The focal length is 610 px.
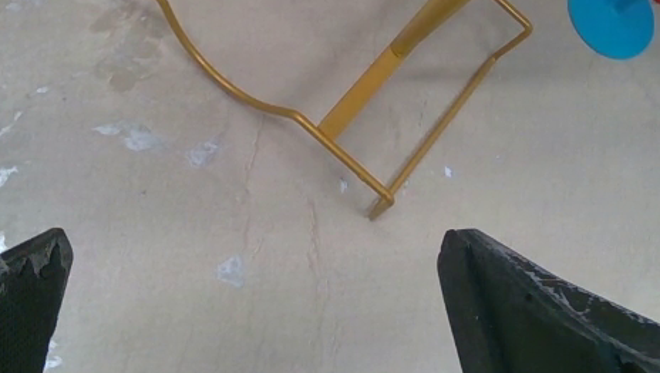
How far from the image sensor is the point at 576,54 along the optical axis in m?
0.444

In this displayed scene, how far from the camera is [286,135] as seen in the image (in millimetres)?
371

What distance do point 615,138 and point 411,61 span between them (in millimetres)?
160

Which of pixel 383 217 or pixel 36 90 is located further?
pixel 383 217

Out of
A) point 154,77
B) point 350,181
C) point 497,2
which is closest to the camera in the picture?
point 154,77

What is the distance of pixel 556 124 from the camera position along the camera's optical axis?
429 mm

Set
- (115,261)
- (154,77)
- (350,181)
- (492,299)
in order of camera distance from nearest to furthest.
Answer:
(492,299) → (115,261) → (154,77) → (350,181)

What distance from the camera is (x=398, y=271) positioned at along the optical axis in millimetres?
378

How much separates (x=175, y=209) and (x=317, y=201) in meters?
0.084

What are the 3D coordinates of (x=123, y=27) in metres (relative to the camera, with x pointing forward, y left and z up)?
(0.352, 0.124, 0.094)

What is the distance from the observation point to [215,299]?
1.127ft

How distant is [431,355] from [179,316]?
150 mm

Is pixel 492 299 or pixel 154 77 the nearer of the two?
pixel 492 299

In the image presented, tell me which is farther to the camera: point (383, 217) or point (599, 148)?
point (599, 148)

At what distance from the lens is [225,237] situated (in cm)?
35.0

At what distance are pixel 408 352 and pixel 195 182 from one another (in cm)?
16.0

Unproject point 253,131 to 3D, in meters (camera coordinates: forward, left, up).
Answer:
(0.365, 0.046, 0.033)

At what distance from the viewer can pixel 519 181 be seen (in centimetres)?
41.3

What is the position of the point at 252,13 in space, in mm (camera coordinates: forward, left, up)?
(376, 49, 109)

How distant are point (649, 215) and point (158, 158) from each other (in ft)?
1.100

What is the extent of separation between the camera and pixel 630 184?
43.9cm

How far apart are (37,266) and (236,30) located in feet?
0.887

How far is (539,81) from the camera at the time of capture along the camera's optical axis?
0.431 meters
